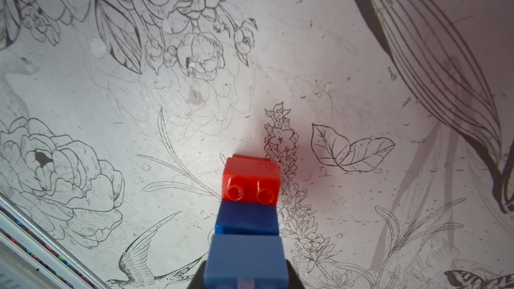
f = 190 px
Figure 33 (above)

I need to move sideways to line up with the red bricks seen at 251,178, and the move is 0.003 meters to the right.
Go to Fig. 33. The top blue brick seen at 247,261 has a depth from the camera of 0.077 meters.
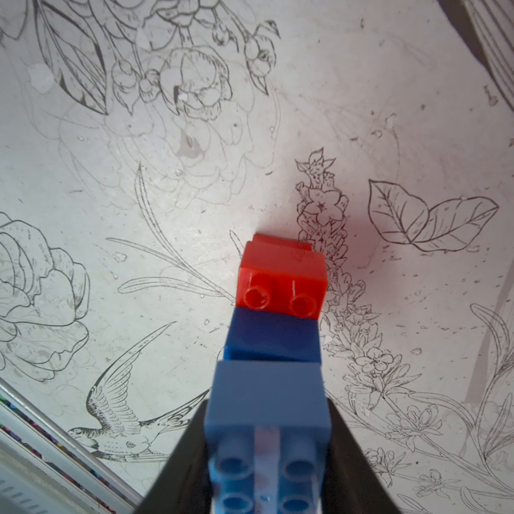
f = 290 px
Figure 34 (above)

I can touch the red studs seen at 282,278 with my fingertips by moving 0.005 meters to the right, 0.034 meters up and 0.026 meters forward.
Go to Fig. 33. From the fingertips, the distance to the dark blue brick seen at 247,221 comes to 0.023 meters.
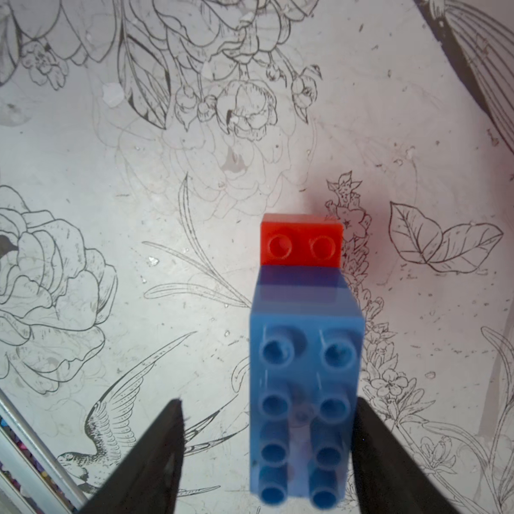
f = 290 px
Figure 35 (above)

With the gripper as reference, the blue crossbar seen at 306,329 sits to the right.
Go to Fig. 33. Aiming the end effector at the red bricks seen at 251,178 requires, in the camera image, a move up.
